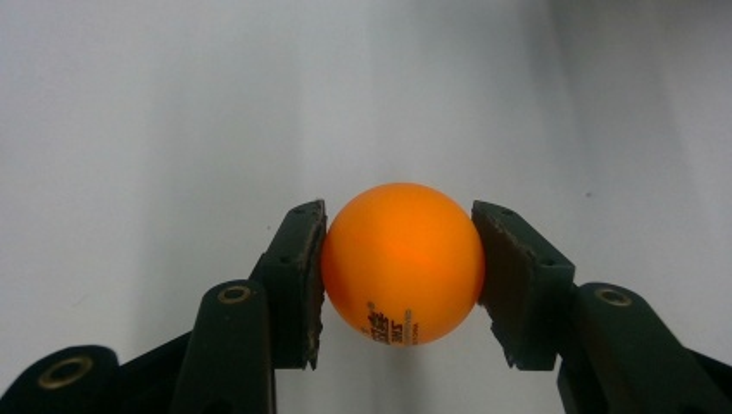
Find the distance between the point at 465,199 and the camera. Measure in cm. Estimated at 16.2 cm.
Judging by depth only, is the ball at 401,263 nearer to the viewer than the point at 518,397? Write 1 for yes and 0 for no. 1
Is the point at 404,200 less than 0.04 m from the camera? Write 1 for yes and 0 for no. 0
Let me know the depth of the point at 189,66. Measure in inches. It's 7.8 in away.
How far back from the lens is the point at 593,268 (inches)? 5.8 in or so.
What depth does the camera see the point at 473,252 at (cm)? Maybe 7.8 cm.
